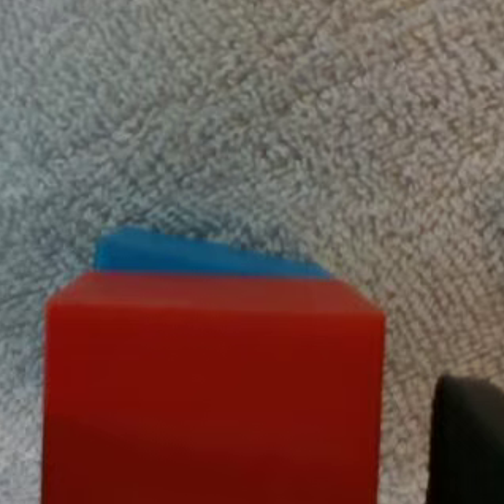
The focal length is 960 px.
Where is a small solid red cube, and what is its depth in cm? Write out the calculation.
Location: (211, 401)
Edge pixels: (45, 443), (378, 452)
Span in pixels = √((378 − 45)² + (452 − 443)²) = 333 px
True span ≈ 3.7 cm
Distance = focal length × true span ÷ span in pixels = 960 × 3.7 ÷ 333 = 10.7 cm
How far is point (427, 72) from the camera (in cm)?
18.4
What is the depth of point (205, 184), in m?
0.187
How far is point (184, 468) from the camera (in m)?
0.109
